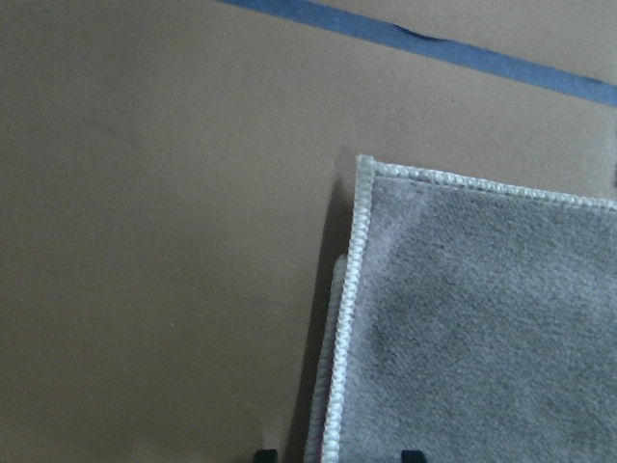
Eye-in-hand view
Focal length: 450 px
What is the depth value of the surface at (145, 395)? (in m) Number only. 0.155
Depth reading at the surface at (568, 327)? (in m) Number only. 0.179
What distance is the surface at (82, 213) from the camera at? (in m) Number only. 0.159
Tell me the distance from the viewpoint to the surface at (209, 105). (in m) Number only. 0.170
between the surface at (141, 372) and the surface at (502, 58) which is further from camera surface at (502, 58)
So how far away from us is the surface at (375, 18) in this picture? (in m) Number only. 0.184
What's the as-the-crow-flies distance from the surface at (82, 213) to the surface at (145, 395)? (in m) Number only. 0.068
